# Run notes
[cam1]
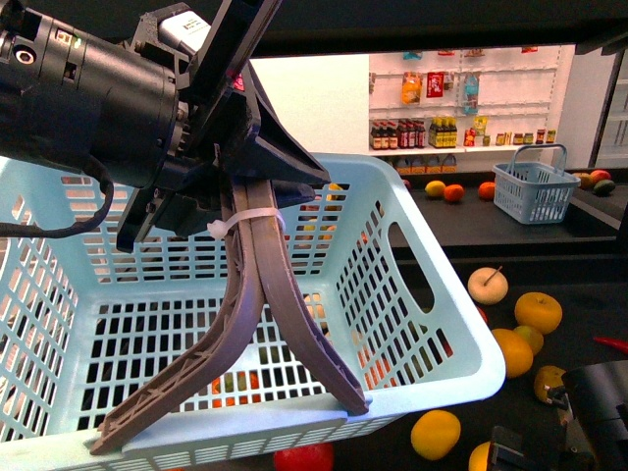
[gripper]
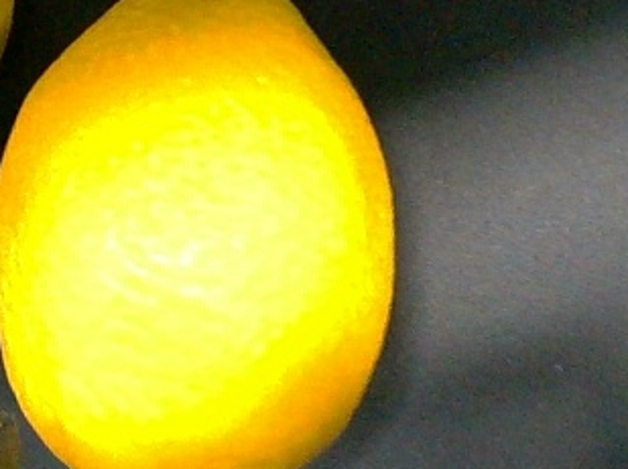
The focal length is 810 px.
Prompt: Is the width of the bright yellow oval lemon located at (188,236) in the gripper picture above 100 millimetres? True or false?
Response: false

